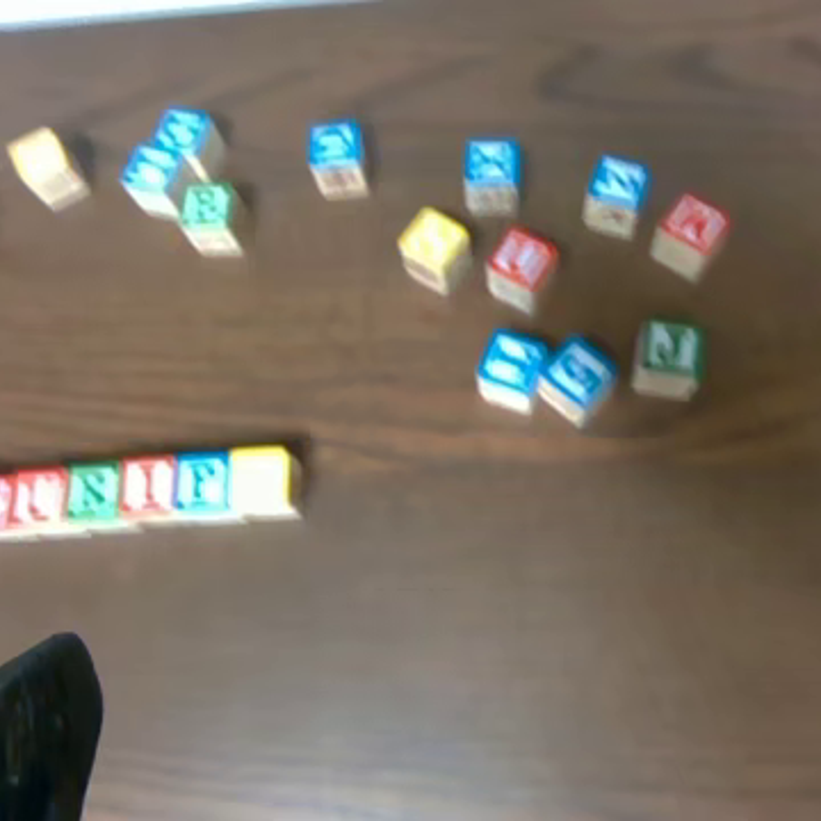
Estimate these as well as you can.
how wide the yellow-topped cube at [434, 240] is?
It's about 4.2 centimeters across.
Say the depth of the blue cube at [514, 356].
39.7 centimeters, roughly.
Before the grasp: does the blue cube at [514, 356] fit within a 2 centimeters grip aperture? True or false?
false
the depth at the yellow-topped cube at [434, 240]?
About 42.4 centimeters from the camera.
